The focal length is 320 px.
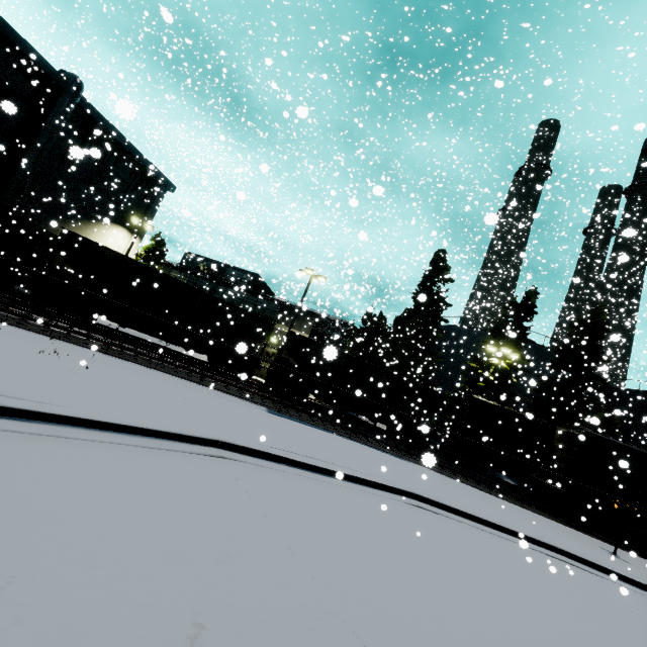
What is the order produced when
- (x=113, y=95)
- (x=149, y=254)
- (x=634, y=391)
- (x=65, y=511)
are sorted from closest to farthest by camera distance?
(x=65, y=511), (x=113, y=95), (x=149, y=254), (x=634, y=391)

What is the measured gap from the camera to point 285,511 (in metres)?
6.07

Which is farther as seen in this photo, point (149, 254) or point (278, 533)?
point (149, 254)

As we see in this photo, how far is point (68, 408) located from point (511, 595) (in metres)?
9.18

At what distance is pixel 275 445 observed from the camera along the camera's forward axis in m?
9.23

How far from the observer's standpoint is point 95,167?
2925 cm

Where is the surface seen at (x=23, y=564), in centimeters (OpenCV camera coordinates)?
(-272, 218, 293)

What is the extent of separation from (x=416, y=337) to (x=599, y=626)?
87.1 ft

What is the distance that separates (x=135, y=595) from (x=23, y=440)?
11.3 ft

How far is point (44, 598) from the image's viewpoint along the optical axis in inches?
107

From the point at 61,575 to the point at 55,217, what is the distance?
3389cm

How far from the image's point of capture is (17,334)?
35.3ft

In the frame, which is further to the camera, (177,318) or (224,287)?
(224,287)

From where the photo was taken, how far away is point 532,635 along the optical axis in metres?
5.24

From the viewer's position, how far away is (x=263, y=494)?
638cm

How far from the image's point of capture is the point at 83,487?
14.3 ft

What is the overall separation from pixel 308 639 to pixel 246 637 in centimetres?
72

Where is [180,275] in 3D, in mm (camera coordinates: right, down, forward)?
(-16015, -5376, 36219)

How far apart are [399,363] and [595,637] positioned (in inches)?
1089

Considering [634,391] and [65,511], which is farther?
[634,391]

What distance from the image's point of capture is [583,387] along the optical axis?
84.6 feet

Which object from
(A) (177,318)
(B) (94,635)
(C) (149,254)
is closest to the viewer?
(B) (94,635)

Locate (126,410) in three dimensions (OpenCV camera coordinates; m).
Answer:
(-4.34, 1.93, 7.14)
